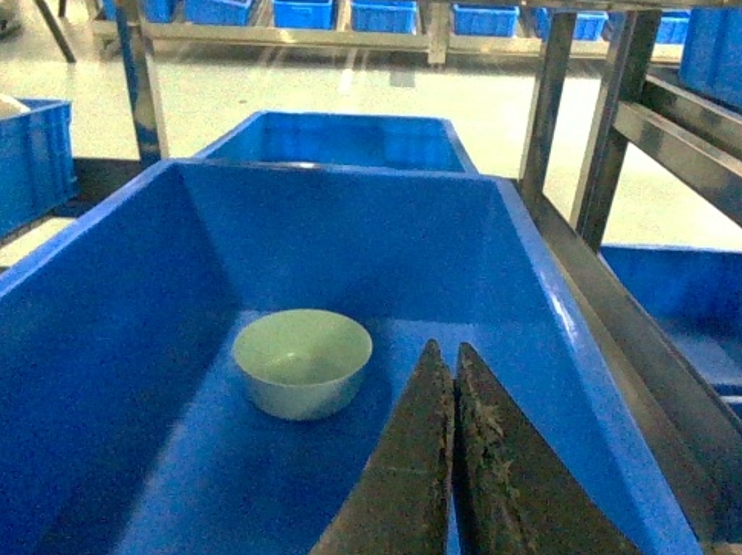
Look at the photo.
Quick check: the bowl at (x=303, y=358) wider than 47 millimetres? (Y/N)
Y

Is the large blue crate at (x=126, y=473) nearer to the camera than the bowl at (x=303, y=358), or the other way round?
the large blue crate

